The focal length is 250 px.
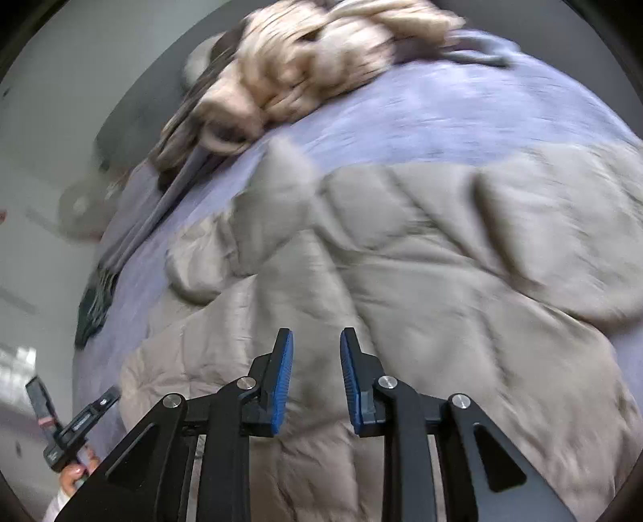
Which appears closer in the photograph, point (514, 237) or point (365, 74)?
point (514, 237)

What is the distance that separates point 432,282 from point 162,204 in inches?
23.27

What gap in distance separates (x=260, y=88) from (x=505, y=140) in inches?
15.41

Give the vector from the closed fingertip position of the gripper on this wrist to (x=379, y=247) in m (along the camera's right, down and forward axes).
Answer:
(0.039, -0.051, 0.022)

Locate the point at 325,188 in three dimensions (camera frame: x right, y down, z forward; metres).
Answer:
(0.007, -0.065, 0.189)

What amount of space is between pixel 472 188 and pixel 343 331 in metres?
0.12

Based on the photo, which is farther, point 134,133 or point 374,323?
point 134,133

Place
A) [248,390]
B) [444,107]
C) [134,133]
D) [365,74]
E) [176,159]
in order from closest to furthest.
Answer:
1. [248,390]
2. [444,107]
3. [365,74]
4. [176,159]
5. [134,133]

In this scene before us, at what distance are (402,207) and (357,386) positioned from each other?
0.390ft

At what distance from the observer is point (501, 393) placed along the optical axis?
7.8 centimetres

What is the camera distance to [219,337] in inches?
8.59

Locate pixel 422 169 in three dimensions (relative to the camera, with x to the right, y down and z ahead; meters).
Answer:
(0.076, -0.073, 0.156)

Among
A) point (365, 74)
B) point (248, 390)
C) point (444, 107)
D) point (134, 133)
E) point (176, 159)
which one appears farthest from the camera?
point (134, 133)

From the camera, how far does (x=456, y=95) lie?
0.676 feet

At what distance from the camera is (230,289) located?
0.761 ft

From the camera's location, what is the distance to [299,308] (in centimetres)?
17.7

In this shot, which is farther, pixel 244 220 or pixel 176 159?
pixel 176 159

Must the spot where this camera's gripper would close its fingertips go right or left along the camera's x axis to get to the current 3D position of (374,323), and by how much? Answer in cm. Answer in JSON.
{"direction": "right", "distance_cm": 3.2}

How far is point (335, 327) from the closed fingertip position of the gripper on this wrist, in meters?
0.03

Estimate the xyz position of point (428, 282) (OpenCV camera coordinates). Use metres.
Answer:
(0.061, 0.006, 0.126)

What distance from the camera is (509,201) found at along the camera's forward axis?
0.11 metres

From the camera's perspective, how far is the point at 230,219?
0.737 feet

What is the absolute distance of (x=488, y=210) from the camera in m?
0.12

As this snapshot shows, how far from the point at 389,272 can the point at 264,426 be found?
0.11m

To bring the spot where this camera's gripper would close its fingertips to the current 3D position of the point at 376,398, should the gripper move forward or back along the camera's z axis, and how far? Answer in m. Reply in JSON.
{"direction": "back", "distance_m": 0.059}

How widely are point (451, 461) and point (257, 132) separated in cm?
51.1

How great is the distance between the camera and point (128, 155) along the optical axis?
111.9cm
